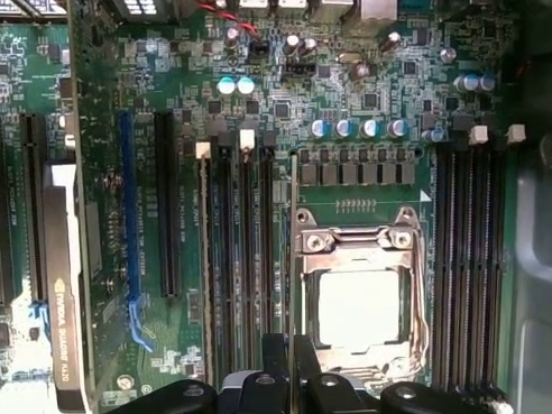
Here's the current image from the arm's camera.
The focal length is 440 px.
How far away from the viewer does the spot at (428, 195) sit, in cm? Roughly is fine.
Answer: 24
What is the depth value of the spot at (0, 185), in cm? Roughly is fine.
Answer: 20
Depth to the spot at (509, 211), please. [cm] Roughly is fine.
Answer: 25
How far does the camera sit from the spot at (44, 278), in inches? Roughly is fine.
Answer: 8
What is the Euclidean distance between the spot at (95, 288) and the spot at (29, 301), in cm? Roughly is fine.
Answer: 8
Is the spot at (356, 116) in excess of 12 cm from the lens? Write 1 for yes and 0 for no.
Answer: 1
